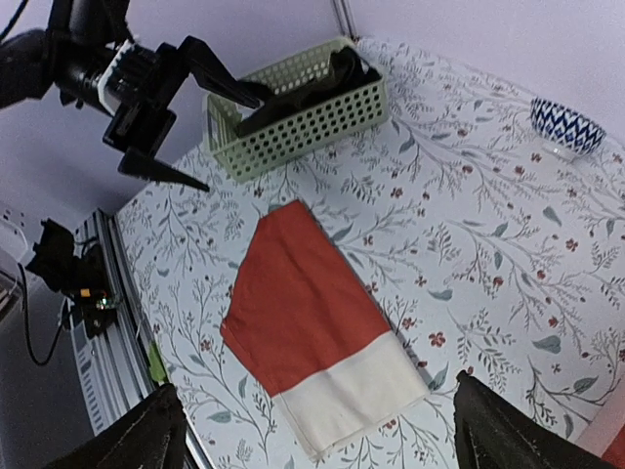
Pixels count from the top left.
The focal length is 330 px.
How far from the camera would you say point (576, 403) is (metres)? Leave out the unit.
0.224
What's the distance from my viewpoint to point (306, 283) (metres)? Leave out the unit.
0.387
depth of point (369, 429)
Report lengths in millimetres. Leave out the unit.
281
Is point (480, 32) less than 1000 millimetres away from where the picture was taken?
Yes.
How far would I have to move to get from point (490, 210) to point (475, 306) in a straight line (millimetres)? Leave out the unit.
126
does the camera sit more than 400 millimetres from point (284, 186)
Yes.
